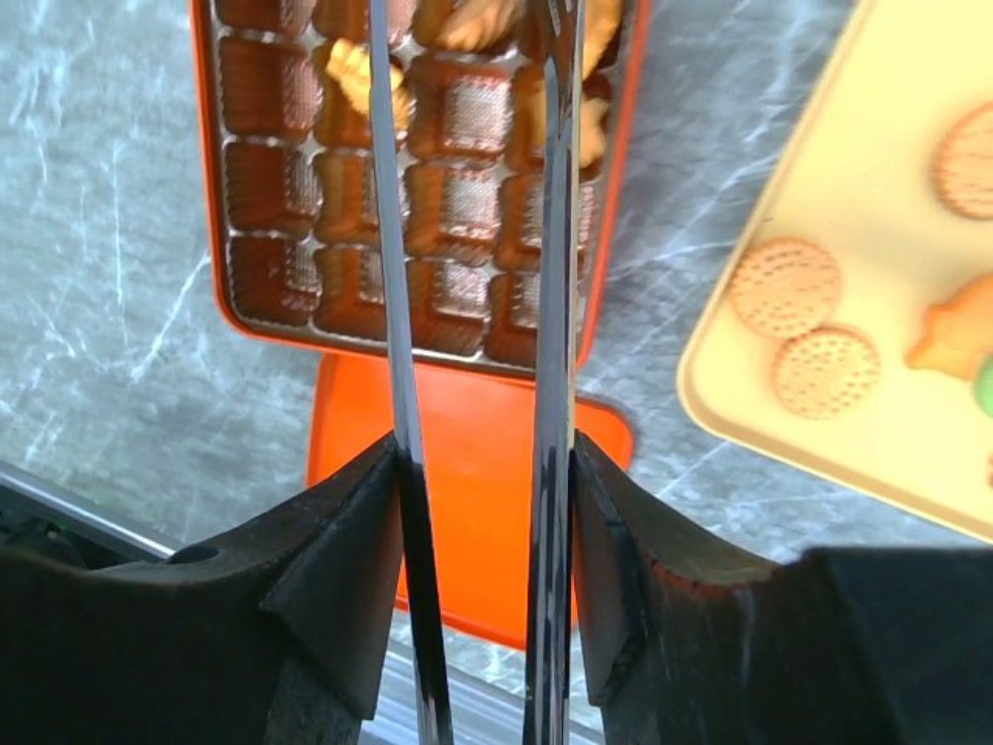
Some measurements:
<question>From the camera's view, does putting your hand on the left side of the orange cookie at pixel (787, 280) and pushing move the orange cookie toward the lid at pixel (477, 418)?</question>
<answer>No</answer>
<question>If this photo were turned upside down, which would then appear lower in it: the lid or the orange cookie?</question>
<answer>The orange cookie</answer>
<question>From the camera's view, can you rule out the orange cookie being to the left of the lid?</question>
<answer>Yes</answer>
